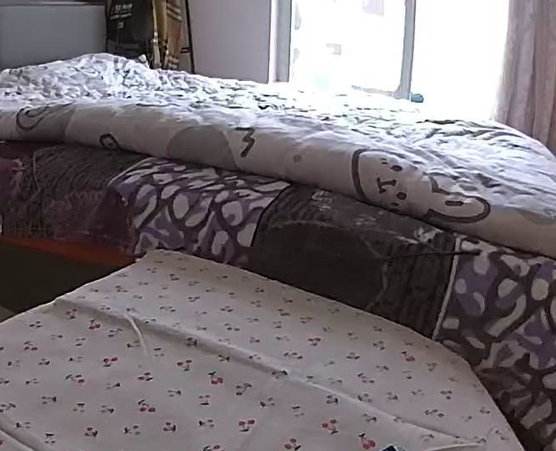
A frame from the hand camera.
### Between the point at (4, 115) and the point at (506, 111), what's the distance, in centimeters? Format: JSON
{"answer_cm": 213.2}

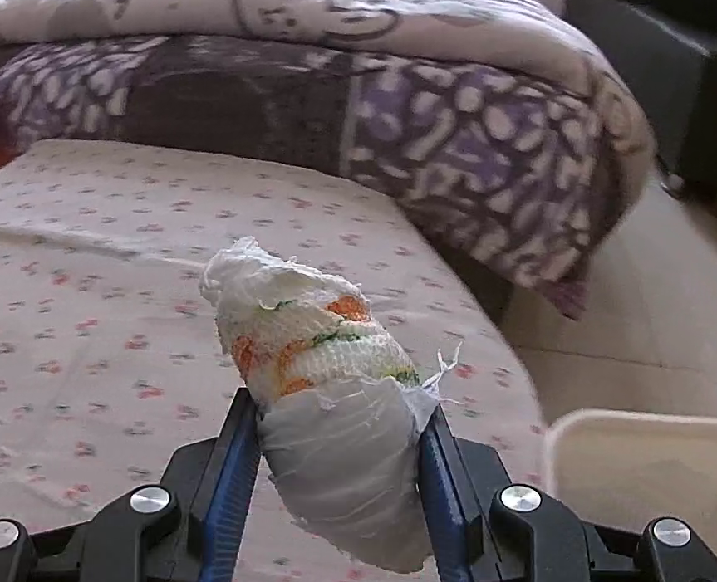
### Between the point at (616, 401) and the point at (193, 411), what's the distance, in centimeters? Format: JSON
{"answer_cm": 57.7}

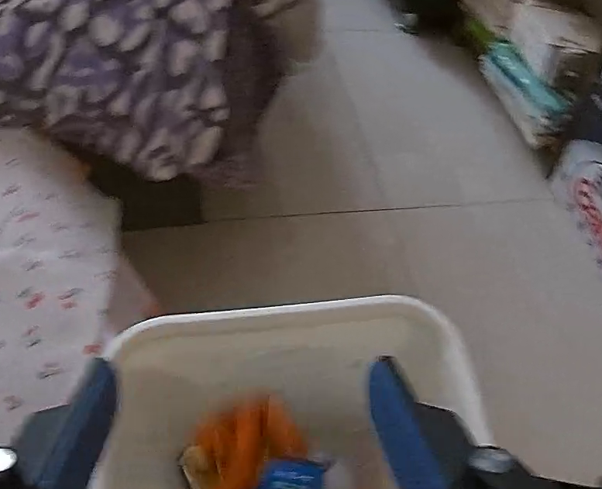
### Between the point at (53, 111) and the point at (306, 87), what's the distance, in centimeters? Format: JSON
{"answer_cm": 57.6}

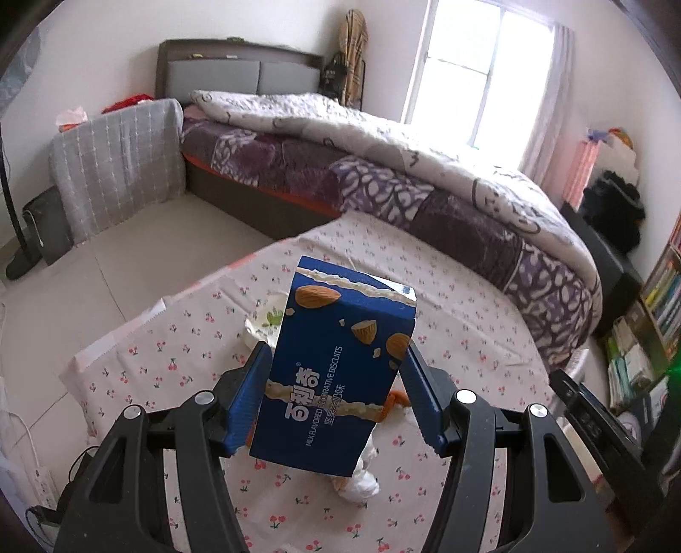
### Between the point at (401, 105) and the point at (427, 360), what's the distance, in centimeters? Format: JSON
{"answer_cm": 267.4}

